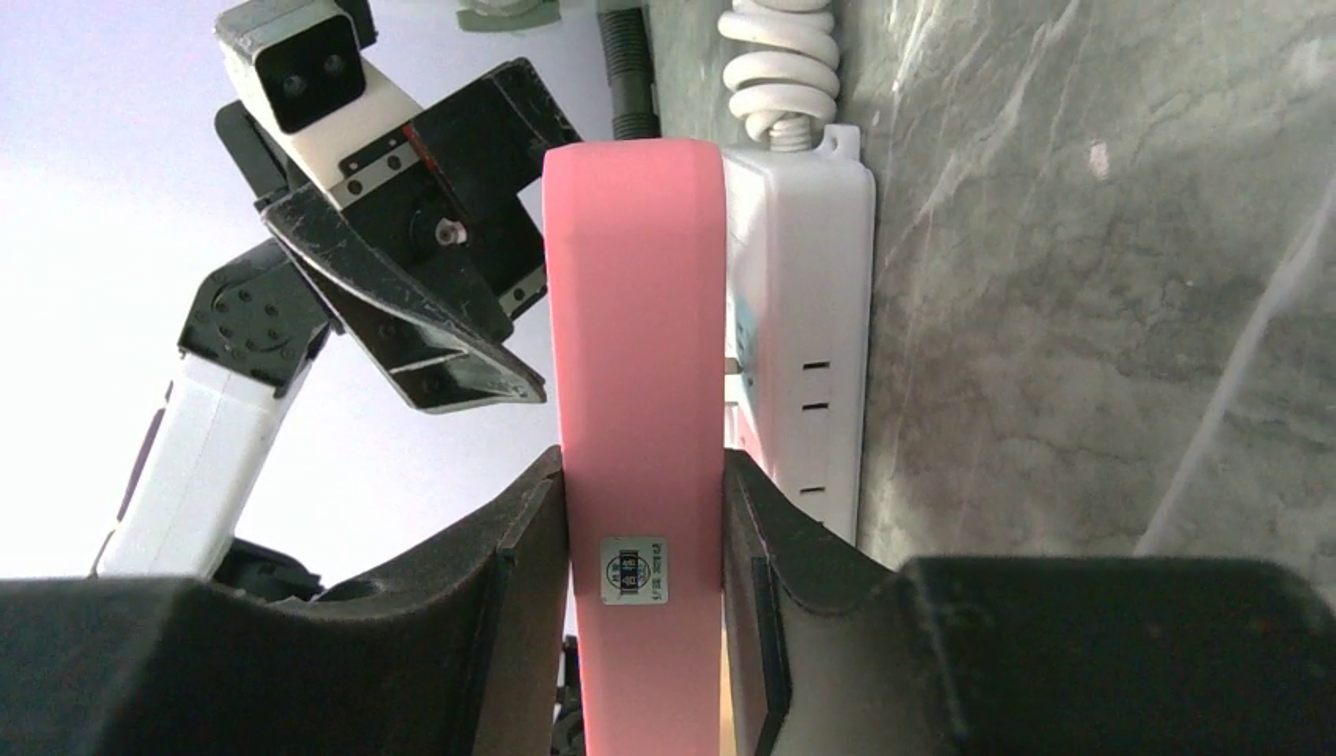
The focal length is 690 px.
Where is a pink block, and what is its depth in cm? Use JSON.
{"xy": [632, 192], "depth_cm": 11.2}
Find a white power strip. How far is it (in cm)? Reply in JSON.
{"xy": [799, 192], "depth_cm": 17.6}
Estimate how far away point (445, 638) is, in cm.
6.5
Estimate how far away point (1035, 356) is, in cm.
12.2
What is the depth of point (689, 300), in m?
0.117
